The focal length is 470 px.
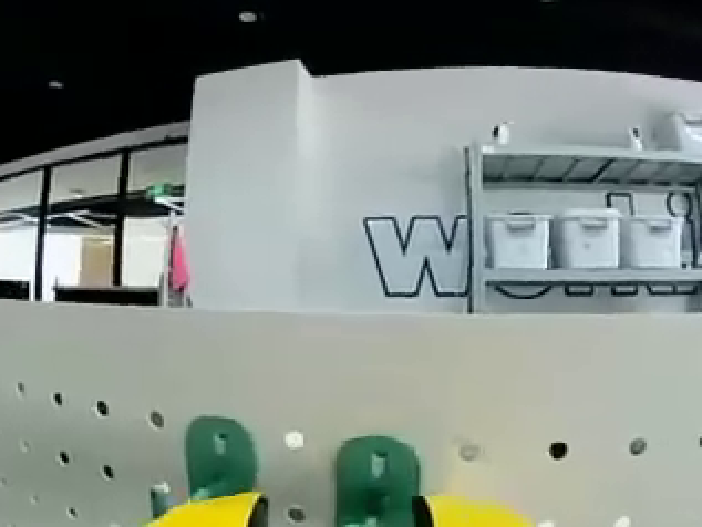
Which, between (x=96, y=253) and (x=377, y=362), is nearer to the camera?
(x=377, y=362)

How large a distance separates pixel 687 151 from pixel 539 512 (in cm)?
250.9

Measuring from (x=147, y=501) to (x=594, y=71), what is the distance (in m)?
3.097

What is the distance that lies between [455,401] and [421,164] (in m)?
2.601

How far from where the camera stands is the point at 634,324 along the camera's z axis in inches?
4.53

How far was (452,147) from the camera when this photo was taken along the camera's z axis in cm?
259.1

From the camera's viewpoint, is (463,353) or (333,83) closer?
(463,353)

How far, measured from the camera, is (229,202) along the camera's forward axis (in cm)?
264.8

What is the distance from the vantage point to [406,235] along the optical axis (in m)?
2.613

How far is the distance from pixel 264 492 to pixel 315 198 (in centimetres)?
264.9

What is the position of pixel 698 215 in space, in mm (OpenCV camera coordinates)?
(2097, -302, 2246)

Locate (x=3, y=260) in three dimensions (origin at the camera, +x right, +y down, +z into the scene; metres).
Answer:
(-3.552, -0.063, 3.840)

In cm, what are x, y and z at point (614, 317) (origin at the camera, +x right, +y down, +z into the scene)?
(7.4, 1.5, 11.7)

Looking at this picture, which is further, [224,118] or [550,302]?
[224,118]

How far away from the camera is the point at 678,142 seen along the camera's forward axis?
1.908 metres

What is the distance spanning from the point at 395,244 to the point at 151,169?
2194 millimetres

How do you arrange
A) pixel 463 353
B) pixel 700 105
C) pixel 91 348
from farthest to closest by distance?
pixel 700 105, pixel 91 348, pixel 463 353

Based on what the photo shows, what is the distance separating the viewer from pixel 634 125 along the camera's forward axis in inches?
91.48

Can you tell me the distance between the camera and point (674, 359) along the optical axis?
0.365 feet

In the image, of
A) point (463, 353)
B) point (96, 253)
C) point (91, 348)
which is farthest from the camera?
point (96, 253)

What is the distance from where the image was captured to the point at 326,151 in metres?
2.769

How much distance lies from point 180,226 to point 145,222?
1109mm

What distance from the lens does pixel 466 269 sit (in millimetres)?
2518
